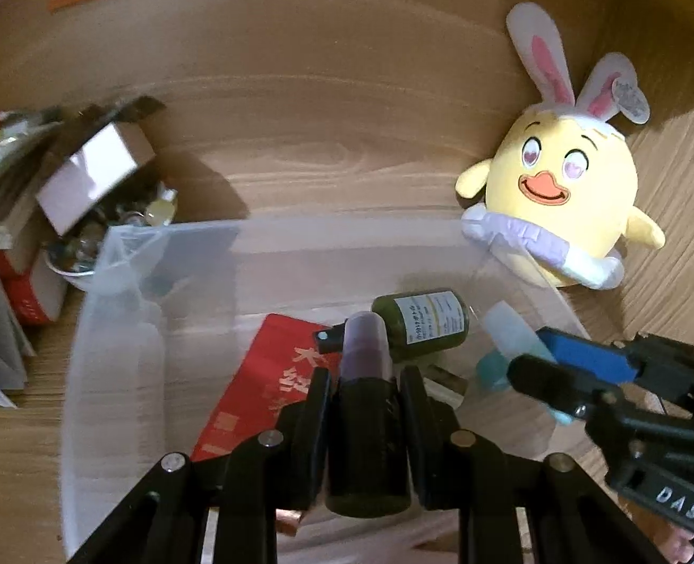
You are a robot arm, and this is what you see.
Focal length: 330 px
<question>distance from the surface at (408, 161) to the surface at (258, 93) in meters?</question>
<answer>0.159 metres</answer>
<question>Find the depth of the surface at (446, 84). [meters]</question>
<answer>0.250 metres</answer>
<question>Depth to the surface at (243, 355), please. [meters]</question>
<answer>0.193 metres</answer>
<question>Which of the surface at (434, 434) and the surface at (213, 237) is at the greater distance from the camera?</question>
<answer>the surface at (213, 237)</answer>
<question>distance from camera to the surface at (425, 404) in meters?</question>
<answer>0.093 metres</answer>
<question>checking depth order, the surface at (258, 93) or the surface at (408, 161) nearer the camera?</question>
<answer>the surface at (258, 93)</answer>
